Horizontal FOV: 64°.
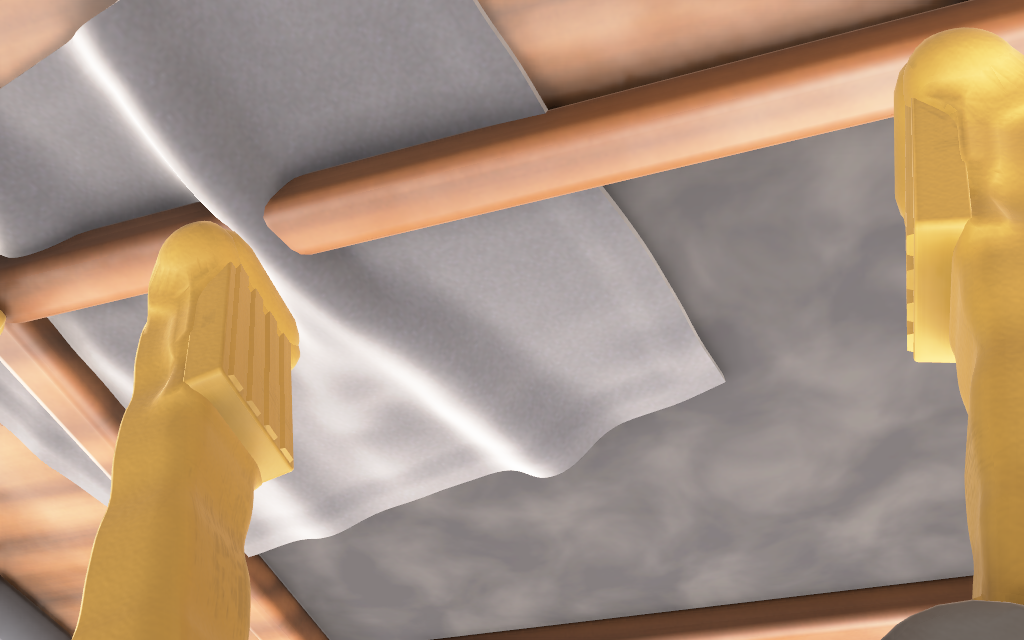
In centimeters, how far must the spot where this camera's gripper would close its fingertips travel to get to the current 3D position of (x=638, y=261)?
14.4

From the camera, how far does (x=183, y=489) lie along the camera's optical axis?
0.097 meters

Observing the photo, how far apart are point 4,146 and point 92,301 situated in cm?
5.6

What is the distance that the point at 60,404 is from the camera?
0.315 metres

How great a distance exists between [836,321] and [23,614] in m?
0.437

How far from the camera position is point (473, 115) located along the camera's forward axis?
0.829 feet

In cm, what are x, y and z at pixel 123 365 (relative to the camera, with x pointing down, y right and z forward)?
(1.7, -14.6, 30.9)

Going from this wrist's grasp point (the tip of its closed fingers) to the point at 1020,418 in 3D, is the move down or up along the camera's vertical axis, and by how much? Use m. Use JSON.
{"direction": "down", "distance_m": 0.026}

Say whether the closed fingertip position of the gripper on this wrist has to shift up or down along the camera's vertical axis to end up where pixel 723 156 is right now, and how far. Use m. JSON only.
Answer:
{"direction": "up", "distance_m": 0.029}

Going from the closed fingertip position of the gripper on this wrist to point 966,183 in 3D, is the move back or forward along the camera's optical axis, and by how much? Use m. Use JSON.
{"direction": "back", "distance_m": 0.042}

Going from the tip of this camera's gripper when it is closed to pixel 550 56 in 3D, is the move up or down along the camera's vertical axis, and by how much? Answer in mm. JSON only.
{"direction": "up", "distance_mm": 61}

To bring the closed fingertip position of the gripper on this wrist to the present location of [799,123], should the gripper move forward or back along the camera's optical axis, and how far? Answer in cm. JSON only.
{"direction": "forward", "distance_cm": 9.3}

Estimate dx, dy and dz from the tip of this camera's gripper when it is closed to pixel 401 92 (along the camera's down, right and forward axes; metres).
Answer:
(-0.051, -0.041, 0.118)

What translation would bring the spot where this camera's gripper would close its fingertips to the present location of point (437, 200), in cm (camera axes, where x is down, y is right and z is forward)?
(-1.8, -3.0, 11.4)

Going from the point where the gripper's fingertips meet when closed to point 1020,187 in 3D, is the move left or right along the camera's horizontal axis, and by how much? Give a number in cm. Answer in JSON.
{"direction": "right", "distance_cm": 4.9}

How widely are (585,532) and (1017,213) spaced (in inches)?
12.23

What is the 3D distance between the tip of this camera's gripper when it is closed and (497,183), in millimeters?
113

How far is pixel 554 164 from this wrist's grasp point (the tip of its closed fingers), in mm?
108

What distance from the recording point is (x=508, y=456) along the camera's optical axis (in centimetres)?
32.6

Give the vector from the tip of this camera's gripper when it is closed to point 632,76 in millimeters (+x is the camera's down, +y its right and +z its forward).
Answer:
(-55, 29, 115)
